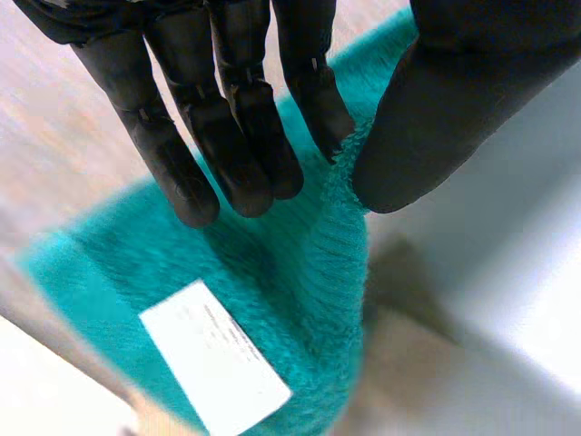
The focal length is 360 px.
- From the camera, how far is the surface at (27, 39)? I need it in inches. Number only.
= 21.5
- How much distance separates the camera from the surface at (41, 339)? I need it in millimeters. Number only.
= 602
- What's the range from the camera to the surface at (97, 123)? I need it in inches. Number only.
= 22.9
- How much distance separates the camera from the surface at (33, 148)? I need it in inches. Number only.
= 22.2
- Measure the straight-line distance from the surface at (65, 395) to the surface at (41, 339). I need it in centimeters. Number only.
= 11.1
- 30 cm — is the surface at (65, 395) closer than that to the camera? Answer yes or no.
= No.
